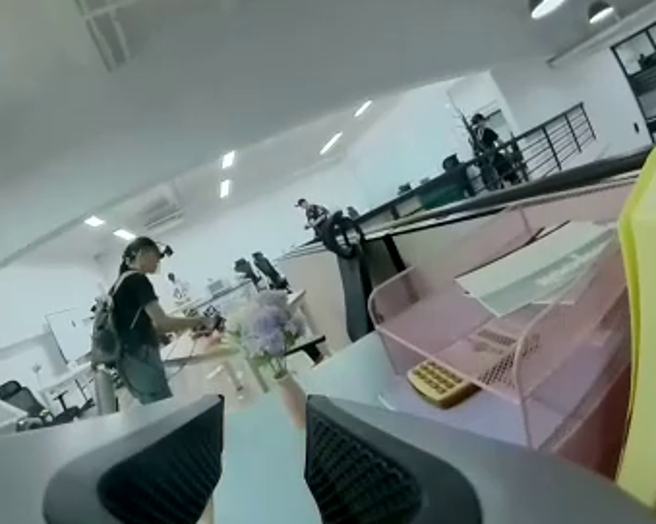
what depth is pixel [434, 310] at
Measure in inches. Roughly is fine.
15 in
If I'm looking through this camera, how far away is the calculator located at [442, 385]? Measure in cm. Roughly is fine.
31 cm
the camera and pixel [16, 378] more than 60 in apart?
yes
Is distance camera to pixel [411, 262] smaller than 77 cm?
no
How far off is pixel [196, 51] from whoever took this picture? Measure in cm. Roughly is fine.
224 cm
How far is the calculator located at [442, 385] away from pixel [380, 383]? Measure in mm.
395 mm
